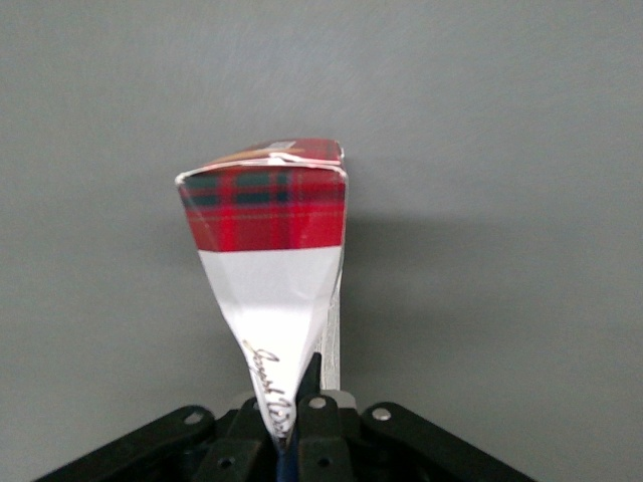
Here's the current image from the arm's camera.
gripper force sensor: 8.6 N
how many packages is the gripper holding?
just one
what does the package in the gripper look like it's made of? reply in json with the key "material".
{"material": "cardboard"}
How far off is the red cookie box at pixel [272, 270] from whoever took this picture?
Depth: 4.3 inches.
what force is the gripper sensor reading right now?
8.6 N
Find the depth of the surface at [342, 234].
About 4.3 inches.
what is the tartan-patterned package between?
the black gripper fingers
